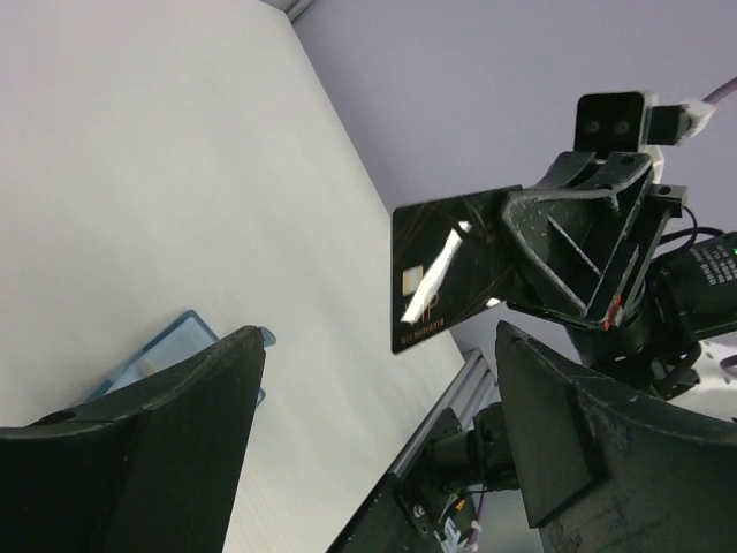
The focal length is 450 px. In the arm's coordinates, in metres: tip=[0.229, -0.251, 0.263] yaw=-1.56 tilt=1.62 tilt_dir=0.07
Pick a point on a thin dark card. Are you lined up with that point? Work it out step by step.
Thin dark card: at (451, 258)
Where the gripper would land if it went straight down: (65, 496)
Offset right in the image ~ 0.019 m
Offset up in the image ~ 0.038 m
Image right, in the arm's axes = (cos(yaw), sin(yaw)) = (cos(-1.56), sin(-1.56)) = (0.011, -1.000)
Image up, in the arm's axes = (-sin(yaw), cos(yaw)) = (1.000, 0.011)
Move = offset right * image right + offset up * image up = 0.019 * (0.011, -1.000) + 0.038 * (1.000, 0.011) = (0.038, -0.019) m
Target = tip + move = (0.229, -0.251) + (0.038, -0.019) = (0.267, -0.270) m
Length of the move = sqrt(0.038**2 + (-0.019)**2) = 0.042 m
Lined up (within 0.02 m)? 0.042 >= 0.02, so no
